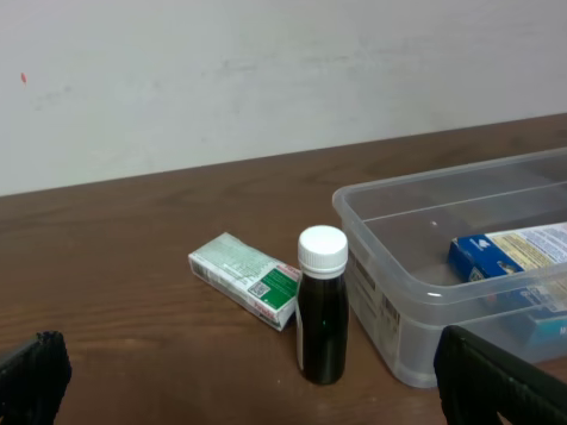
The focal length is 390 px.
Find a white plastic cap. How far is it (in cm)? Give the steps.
Location: (323, 242)
Edges: (322, 225), (322, 277)
Size in pixels = 277 - 225 = 52 px
Actual size ≈ 3.2 cm
Distance = focal length * actual size / size in pixels = 390 * 3.2 / 52 = 24.0 cm
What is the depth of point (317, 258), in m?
0.225
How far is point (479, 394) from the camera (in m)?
0.078
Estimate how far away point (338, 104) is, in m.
0.604
